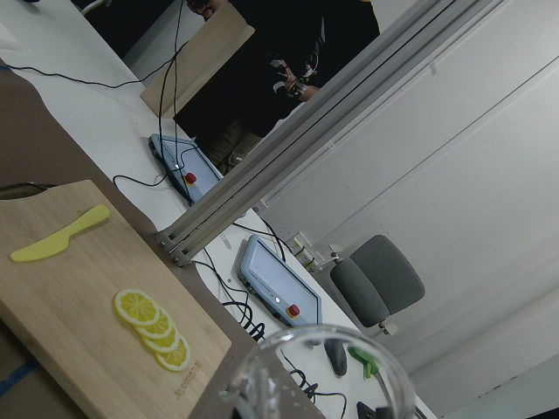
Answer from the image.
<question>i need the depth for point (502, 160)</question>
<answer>2.317 m</answer>
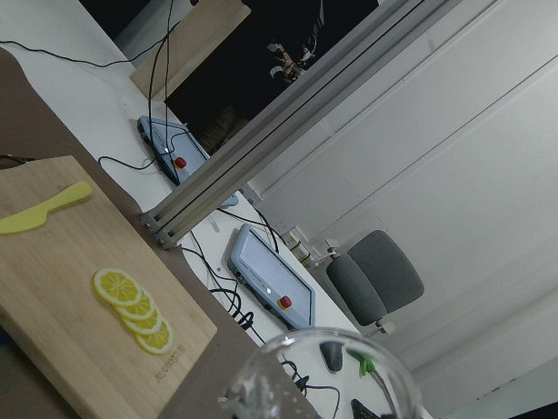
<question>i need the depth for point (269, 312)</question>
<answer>1.013 m</answer>
